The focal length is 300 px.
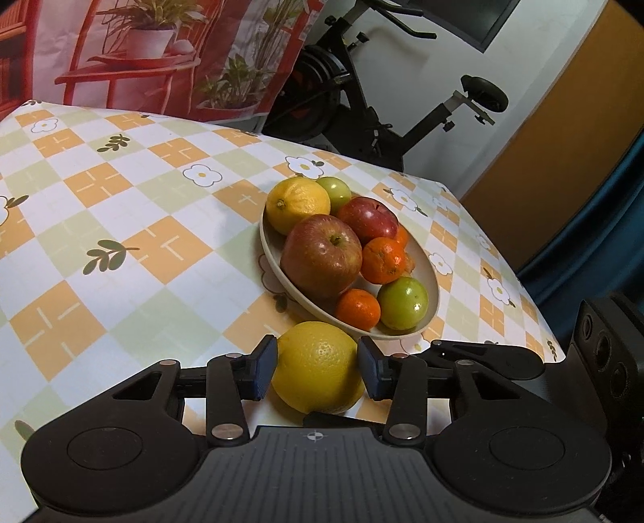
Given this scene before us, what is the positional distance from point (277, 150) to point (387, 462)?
421mm

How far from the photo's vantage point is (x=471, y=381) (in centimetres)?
8.0

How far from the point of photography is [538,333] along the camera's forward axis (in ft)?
1.343

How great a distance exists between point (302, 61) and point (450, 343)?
4.416 ft

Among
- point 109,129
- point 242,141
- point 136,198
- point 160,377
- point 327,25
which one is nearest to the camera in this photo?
point 160,377

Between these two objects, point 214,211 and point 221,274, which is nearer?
point 221,274

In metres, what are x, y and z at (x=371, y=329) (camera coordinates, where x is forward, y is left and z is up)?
(0.252, -0.048, -0.049)

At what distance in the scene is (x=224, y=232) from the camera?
0.845 feet

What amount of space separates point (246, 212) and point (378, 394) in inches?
9.02

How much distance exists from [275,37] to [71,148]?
3.157 ft

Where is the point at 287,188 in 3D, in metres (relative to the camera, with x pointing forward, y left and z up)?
(0.241, 0.023, 0.069)

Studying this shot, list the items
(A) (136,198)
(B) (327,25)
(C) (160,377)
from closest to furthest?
(C) (160,377) < (A) (136,198) < (B) (327,25)

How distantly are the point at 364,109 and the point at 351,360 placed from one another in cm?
117.6

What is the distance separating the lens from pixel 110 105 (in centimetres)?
55.1

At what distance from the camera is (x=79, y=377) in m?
0.129

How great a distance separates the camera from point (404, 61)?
116.4cm

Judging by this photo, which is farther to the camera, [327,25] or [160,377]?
[327,25]

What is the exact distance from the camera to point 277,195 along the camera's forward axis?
0.242 m

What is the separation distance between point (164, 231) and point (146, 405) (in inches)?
7.71

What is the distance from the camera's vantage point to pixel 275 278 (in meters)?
0.249

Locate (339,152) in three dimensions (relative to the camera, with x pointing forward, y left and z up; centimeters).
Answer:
(134.2, -11.2, 56.4)

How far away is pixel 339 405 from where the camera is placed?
0.146 meters

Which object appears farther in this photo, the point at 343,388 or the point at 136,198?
the point at 136,198
